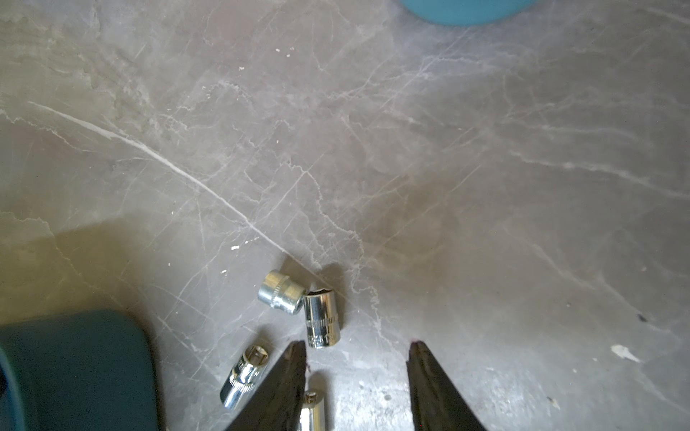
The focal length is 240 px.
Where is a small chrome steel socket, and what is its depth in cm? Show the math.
Position in the image: (281, 292)
Opposite edges: (262, 282), (302, 303)
Size in pixels = sqrt((302 - 262)**2 + (303 - 282)**2) = 45 px
Actual size ~ 2.4 cm
Distance from the camera = focal length * actual size / size in pixels = 240 * 2.4 / 45 = 12.8 cm
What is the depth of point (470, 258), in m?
0.12
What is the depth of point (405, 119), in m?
0.14
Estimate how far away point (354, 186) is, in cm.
14.3
